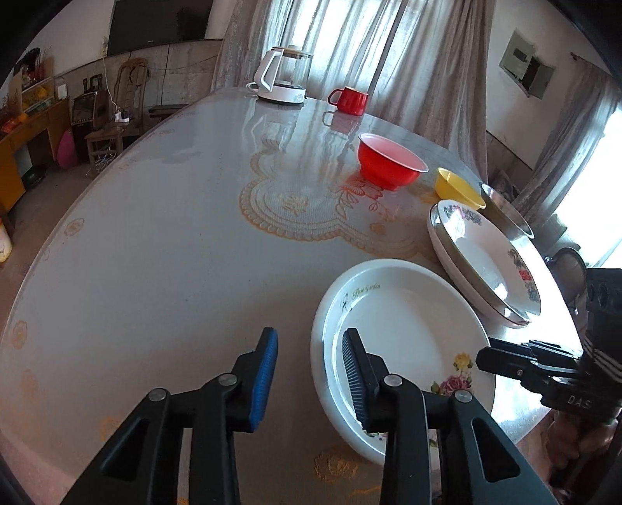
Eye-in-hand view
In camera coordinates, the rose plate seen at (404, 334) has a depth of 164 millimeters.
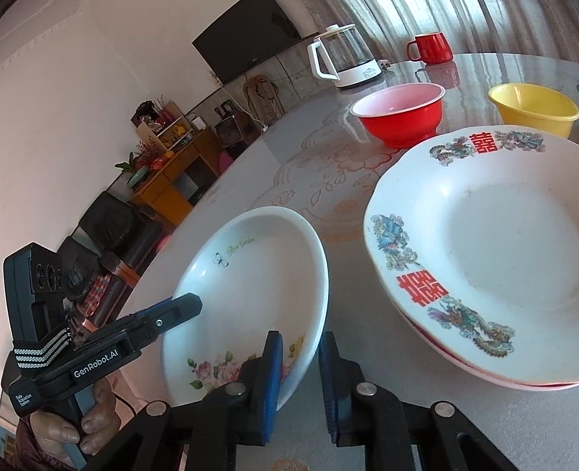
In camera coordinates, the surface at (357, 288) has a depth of 170 millimeters.
